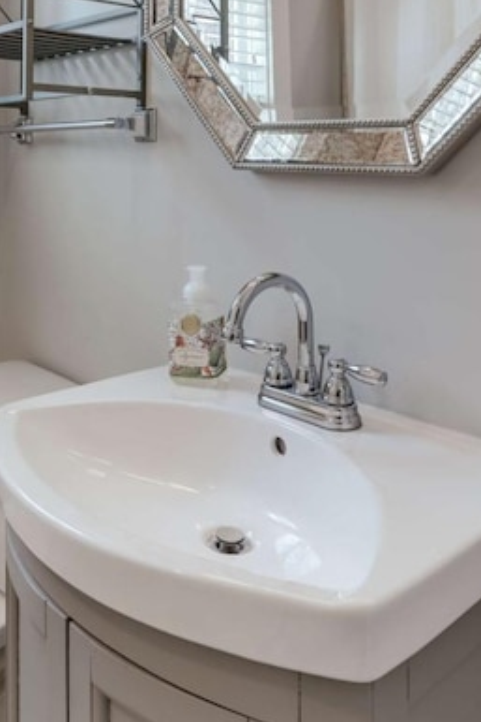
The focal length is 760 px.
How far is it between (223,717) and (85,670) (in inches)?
7.0

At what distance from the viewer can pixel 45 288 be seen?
163 cm

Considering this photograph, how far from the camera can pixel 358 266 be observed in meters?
1.04

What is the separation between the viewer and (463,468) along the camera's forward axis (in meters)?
0.90

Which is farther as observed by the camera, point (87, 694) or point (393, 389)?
point (393, 389)

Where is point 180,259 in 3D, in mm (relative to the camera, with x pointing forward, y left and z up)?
(1292, 103, 182)

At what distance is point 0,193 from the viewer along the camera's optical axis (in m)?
1.71

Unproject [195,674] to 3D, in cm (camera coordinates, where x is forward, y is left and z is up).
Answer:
(73, 4, -25)

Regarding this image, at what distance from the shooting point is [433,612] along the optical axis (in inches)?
27.6

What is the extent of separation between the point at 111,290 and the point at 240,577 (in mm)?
878

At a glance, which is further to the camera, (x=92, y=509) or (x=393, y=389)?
(x=393, y=389)

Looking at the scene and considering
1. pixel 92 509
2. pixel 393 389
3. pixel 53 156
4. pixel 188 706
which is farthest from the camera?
pixel 53 156

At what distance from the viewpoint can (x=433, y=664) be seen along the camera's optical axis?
2.48ft

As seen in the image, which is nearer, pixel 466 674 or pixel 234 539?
pixel 466 674

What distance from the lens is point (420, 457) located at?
3.03ft

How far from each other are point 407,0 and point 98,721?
0.87m

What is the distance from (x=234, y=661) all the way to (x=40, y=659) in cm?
33

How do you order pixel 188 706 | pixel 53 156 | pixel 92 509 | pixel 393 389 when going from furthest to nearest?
pixel 53 156 > pixel 393 389 > pixel 92 509 > pixel 188 706

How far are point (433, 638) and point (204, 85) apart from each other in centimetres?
80

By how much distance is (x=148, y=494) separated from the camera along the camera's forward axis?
1.05m

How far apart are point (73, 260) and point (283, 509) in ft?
2.45

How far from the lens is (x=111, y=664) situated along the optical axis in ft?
2.63

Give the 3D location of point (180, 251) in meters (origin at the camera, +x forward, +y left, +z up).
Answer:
(1.29, 0.10, 0.19)
